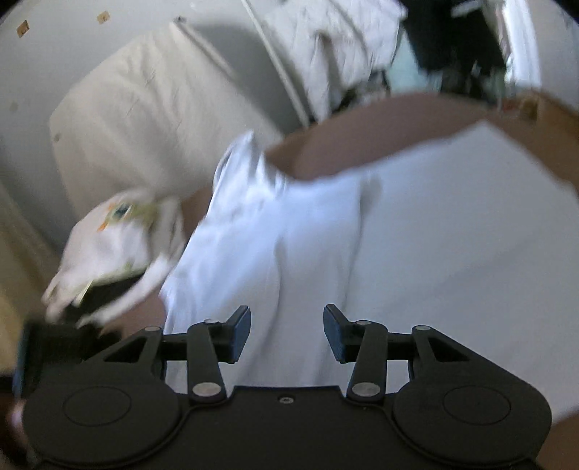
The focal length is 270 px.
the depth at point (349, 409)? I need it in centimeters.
5 cm
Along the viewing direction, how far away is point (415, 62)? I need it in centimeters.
81 cm
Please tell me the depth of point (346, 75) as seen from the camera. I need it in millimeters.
912 mm
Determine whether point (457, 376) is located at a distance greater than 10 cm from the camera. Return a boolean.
false
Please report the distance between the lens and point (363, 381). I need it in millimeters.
59 mm
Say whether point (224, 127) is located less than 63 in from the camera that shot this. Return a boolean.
true
